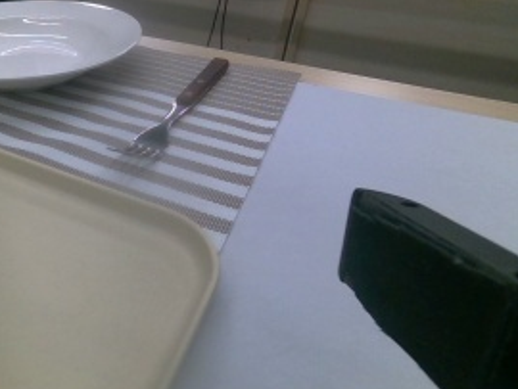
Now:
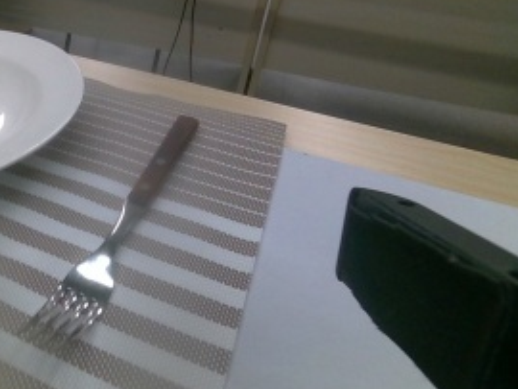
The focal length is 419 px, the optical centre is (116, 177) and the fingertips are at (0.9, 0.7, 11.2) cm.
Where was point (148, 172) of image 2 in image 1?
[191, 86]
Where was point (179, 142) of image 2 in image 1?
[215, 71]
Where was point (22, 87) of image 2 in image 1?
[92, 39]
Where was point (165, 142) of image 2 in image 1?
[203, 72]
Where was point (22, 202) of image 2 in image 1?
[95, 104]
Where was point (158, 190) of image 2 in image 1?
[198, 100]
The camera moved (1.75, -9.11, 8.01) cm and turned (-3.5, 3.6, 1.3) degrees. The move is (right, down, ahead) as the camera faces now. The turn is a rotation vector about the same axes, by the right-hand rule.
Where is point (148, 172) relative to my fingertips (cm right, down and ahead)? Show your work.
Match in image 1: (191, 86)
Lens distortion: small
Corrected for the turn = (191, 86) rotated by (3.5, -3.6, -1.3) degrees = (163, 58)
Disparity in y = 58 − 172 = -114 px
Pixels from centre = 58 − 177 = -119 px
Depth = (focal length × move down − pixels from centre × move ahead) ÷ disparity = (419 × (-9.11) − (-119) × 8.01) ÷ (-114) = (-3817.09 − (-953.19)) ÷ (-114) = -2863.9 ÷ (-114) = 25.1 cm
Right of the camera = (x − centre x) × depth ÷ focal length = (148 − 116) × 25.1 ÷ 419 = 1.9 cm
Down from the camera = (y − centre y) × depth ÷ focal length = (172 − 177) × 25.1 ÷ 419 = -0.3 cm
From the fingertips = (right, down, depth) − fingertips = (1.9, -0.3, 25.1) − (0.9, 0.7, 11.2) = (1.0, -1.0, 13.9) cm
Between the fingers? no
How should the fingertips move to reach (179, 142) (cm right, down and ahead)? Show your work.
Match in image 1: (215, 71)
Lens distortion: small
Corrected for the turn = (215, 71) rotated by (3.5, -3.6, -1.3) degrees = (186, 43)
Disparity in y = 43 − 142 = -99 px
Pixels from centre = 43 − 177 = -134 px
Depth = (focal length × move down − pixels from centre × move ahead) ÷ disparity = (419 × (-9.11) − (-134) × 8.01) ÷ (-99) = (-3817.09 − (-1073.34)) ÷ (-99) = -2743.75 ÷ (-99) = 27.7 cm
Right of the camera = (x − centre x) × depth ÷ focal length = (179 − 116) × 27.7 ÷ 419 = 4.2 cm
Down from the camera = (y − centre y) × depth ÷ focal length = (142 − 177) × 27.7 ÷ 419 = -2.3 cm
From the fingertips = (right, down, depth) − fingertips = (4.2, -2.3, 27.7) − (0.9, 0.7, 11.2) = (3.3, -3.0, 16.5) cm
Between the fingers? no
